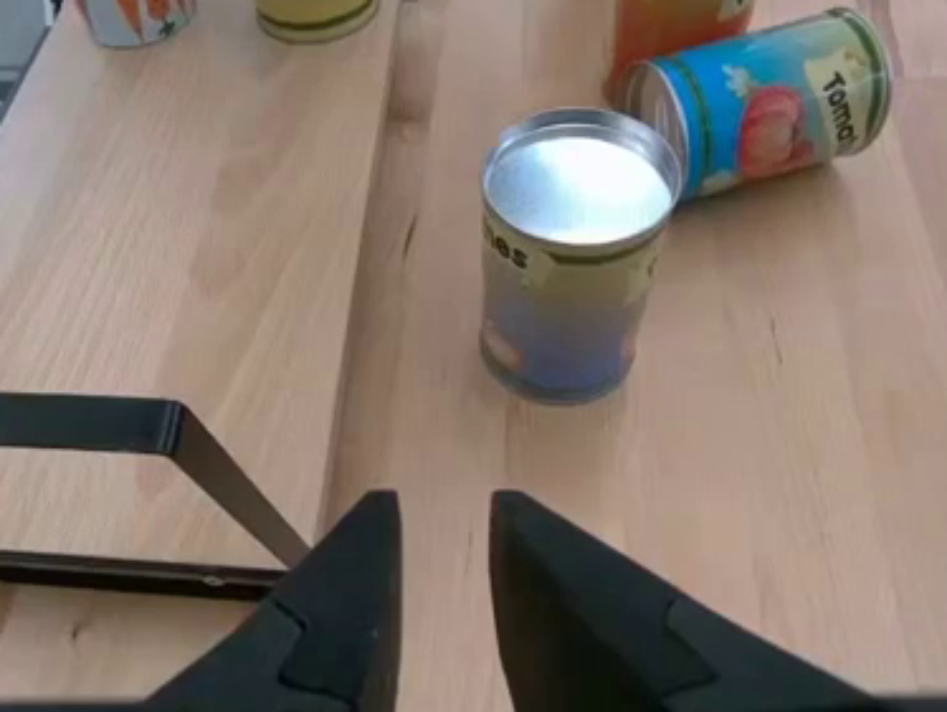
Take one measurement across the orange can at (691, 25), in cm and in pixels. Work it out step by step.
Physical span ≈ 5.8 cm
Edge pixels: (616, 25), (745, 25)
Apparent span = 745 − 616 = 129 px
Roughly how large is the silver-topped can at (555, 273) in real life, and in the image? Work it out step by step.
Physical span ≈ 11.5 cm
Edge pixels: (522, 393), (601, 110)
Apparent span = √((601 − 522)² + (393 − 110)²) = 294 px
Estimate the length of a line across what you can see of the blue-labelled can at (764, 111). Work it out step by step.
Physical span ≈ 6.2 cm
Edge pixels: (743, 36), (781, 173)
Apparent span = √((781 − 743)² + (173 − 36)²) = 142 px
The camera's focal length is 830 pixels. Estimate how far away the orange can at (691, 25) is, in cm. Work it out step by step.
Distance = focal length × physical span ÷ apparent span = 830 × 5.8 ÷ 129 = 37.3 cm
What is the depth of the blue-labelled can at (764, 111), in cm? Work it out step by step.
Distance = focal length × physical span ÷ apparent span = 830 × 6.2 ÷ 142 = 36.2 cm
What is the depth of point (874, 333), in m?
0.350
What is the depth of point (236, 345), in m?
0.325
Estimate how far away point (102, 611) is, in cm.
31.9
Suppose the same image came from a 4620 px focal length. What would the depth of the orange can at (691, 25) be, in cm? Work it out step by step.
Distance = focal length × physical span ÷ apparent span = 4620 × 5.8 ÷ 129 = 207.7 cm
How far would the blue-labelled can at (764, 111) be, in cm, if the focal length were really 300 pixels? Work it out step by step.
Distance = focal length × physical span ÷ apparent span = 300 × 6.2 ÷ 142 = 13.1 cm
